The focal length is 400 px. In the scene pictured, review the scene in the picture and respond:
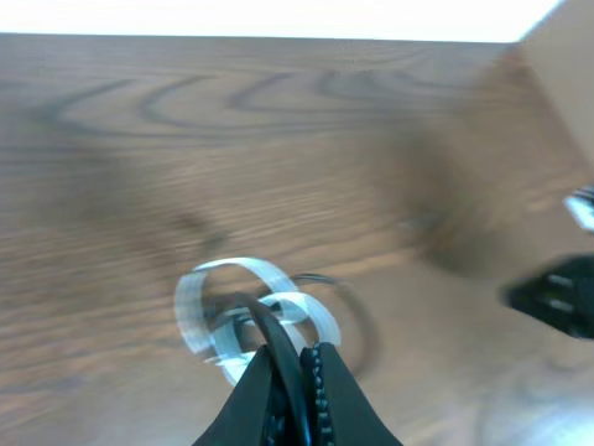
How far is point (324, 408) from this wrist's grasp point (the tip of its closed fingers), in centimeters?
2.8

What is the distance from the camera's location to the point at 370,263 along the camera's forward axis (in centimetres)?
46.9

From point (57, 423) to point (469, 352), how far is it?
16.71 inches

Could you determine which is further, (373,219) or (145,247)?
(373,219)

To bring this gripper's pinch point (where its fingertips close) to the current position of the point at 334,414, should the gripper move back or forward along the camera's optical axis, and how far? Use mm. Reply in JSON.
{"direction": "back", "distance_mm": 31}

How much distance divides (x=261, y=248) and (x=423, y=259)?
216 millimetres

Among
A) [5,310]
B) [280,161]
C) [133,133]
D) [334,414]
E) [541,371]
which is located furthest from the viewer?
[541,371]

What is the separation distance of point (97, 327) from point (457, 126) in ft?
1.910

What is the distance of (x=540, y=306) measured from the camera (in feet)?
1.143

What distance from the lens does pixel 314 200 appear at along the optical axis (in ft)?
1.552

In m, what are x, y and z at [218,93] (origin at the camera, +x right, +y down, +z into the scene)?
(-0.093, -0.153, 0.477)

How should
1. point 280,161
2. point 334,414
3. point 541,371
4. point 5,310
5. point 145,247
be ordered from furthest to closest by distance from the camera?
1. point 541,371
2. point 280,161
3. point 145,247
4. point 5,310
5. point 334,414

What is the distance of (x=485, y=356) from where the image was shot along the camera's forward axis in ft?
1.590

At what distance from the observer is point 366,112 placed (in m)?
0.572

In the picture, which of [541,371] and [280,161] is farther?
[541,371]

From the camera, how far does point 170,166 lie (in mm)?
414

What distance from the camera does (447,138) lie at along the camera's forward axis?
0.625 m

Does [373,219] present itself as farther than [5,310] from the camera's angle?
Yes

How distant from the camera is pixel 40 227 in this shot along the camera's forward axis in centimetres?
34.2

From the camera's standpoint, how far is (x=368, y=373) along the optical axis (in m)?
0.413

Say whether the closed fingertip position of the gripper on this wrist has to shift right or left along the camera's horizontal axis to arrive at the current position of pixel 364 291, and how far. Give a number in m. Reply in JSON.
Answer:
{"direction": "right", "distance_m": 0.076}

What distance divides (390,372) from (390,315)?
0.201 ft

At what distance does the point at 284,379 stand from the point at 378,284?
39.8cm

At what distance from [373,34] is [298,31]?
0.144 m

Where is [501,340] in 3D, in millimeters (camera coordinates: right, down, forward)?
(260, 148, 506)

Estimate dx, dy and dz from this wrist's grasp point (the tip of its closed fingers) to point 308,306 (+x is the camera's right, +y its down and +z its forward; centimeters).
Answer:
(1.3, 5.2, 32.0)

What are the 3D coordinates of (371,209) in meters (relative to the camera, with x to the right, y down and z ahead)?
(0.093, -0.016, 0.502)
